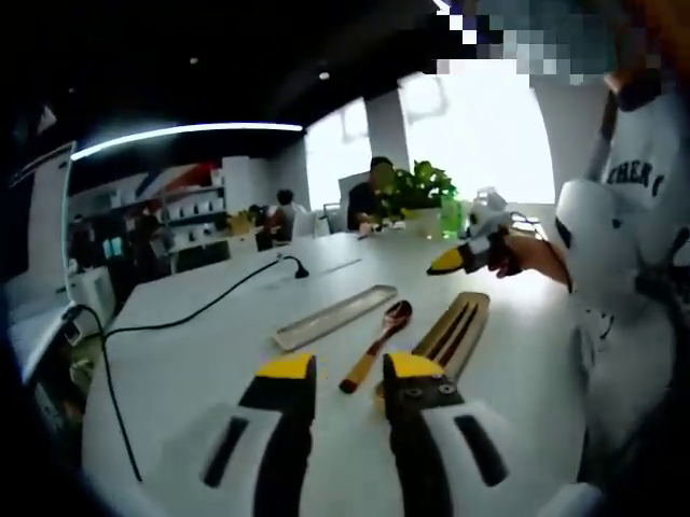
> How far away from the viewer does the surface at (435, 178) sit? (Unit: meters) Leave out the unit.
0.951
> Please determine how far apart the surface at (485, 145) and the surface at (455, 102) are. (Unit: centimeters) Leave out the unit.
65.8
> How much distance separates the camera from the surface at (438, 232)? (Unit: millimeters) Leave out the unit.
936
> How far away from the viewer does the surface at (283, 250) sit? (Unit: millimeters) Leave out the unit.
1048
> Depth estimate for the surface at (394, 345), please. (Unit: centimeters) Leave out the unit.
25.8
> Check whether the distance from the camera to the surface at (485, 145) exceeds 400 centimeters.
no
